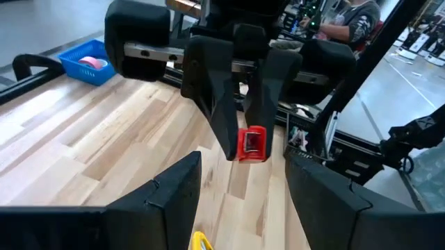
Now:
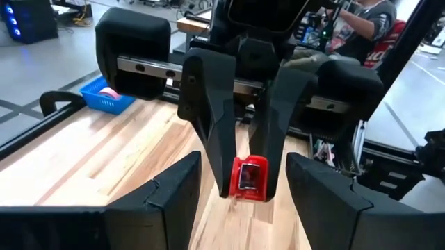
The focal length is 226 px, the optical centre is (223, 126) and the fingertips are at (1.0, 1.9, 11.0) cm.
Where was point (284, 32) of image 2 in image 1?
[272, 16]
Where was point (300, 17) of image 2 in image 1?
[286, 2]
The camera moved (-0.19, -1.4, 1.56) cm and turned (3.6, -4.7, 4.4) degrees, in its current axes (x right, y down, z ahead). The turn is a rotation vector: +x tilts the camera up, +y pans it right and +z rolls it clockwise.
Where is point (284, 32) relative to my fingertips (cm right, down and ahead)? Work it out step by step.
Same point in image 1: (272, 16)
Lens distortion: small
Corrected for the turn = (272, 16) rotated by (-3.6, 4.7, -4.4) degrees = (282, 27)
Parallax in y = 27 − 32 = -5 px, too small to triangulate
Depth ≈ 15.8 cm
Right of the camera = (x − centre x) × depth ÷ focal length = (284 − 223) × 15.8 ÷ 226 = 4.3 cm
Down from the camera = (y − centre y) × depth ÷ focal length = (32 − 126) × 15.8 ÷ 226 = -6.6 cm
Offset = (right, down, depth) − fingertips = (4.3, -6.6, 15.8) − (1.0, 1.9, 11.0) = (3.3, -8.5, 4.8) cm
Between the fingers? no
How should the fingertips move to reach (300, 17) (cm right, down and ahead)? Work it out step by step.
Same point in image 1: (286, 2)
Lens distortion: small
Corrected for the turn = (286, 2) rotated by (-3.6, 4.7, -4.4) degrees = (295, 12)
Parallax in x = 295 − 300 = -5 px, too small to triangulate
Depth ≈ 14.8 cm
Right of the camera = (x − centre x) × depth ÷ focal length = (300 − 223) × 14.8 ÷ 226 = 5.0 cm
Down from the camera = (y − centre y) × depth ÷ focal length = (17 − 126) × 14.8 ÷ 226 = -7.1 cm
Offset = (right, down, depth) − fingertips = (5.0, -7.1, 14.8) − (1.0, 1.9, 11.0) = (4.0, -9.0, 3.8) cm
Between the fingers? no
